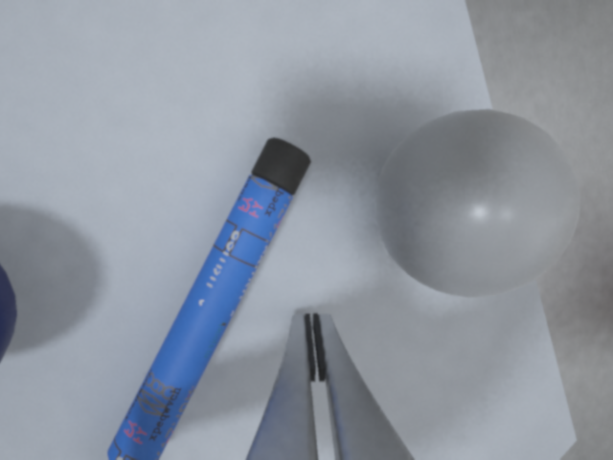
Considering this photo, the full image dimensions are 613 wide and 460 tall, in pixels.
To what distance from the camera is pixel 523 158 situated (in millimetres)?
103

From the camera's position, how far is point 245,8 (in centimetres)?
11.4

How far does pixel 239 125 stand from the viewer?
4.71 inches

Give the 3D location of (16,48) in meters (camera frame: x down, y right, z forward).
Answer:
(-0.042, -0.067, 0.092)

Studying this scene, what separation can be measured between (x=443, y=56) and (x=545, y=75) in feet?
4.97

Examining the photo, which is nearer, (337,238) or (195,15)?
(195,15)

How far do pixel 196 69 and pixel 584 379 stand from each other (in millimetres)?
2358

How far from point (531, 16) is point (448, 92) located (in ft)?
4.78

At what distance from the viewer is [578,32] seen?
1.42 metres

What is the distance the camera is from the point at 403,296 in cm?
16.4

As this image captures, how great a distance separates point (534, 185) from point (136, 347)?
0.12 m

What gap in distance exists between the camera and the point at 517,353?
20.7cm

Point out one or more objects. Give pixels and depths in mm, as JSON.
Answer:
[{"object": "marker", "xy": [211, 303], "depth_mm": 112}]

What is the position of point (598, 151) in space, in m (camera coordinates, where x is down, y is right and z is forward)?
(-0.300, 1.115, 1.615)

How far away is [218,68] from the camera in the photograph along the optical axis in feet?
0.37

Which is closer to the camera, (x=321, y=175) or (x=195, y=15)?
(x=195, y=15)

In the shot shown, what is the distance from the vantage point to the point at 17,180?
0.10 meters

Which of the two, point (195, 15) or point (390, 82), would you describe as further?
point (390, 82)
